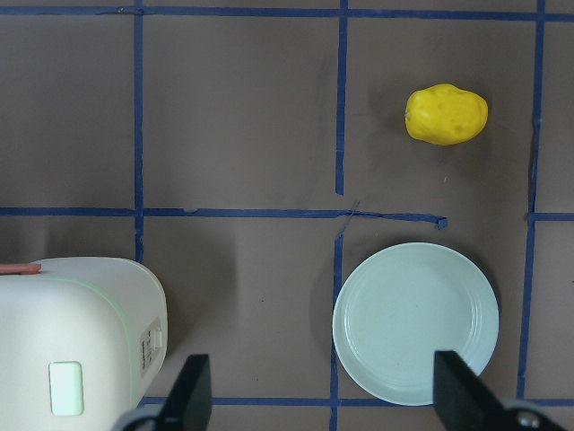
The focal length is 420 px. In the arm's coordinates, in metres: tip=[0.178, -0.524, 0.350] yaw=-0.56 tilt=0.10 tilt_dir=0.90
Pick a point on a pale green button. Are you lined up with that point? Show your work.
Pale green button: at (66, 390)
Spot straight below the gripper: (296, 259)
Gap right in the picture ≈ -0.190 m
Gap up in the picture ≈ -0.078 m
Picture right, in the arm's axes = (cos(yaw), sin(yaw)) = (cos(-0.56), sin(-0.56)) = (0.847, -0.531)
Picture up, in the arm's axes = (-sin(yaw), cos(yaw)) = (0.531, 0.847)
Move = gap right * picture right + gap up * picture up = -0.190 * (0.847, -0.531) + (-0.078) * (0.531, 0.847) = (-0.202, 0.035) m
New position = tip + move = (0.178, -0.524) + (-0.202, 0.035) = (-0.024, -0.489) m
Distance to move = sqrt((-0.202)^2 + 0.035^2) = 0.205 m
Lined up (within 0.02 m)? 0.205 >= 0.02, so no
